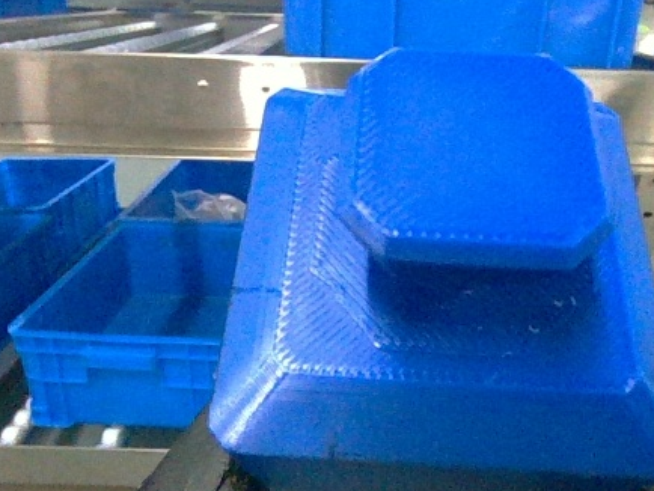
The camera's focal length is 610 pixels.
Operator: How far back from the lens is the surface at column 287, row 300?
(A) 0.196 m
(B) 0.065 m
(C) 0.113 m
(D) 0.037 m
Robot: (B)
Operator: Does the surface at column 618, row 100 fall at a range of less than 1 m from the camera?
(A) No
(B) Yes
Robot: (B)
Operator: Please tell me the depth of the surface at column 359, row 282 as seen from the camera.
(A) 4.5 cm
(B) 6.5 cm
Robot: (B)
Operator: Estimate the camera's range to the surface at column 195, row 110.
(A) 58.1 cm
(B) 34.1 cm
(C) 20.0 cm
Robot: (A)
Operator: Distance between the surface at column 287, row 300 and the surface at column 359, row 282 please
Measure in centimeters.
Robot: 0.8 cm
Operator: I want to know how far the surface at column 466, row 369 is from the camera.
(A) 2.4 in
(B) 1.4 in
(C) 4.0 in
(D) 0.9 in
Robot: (A)
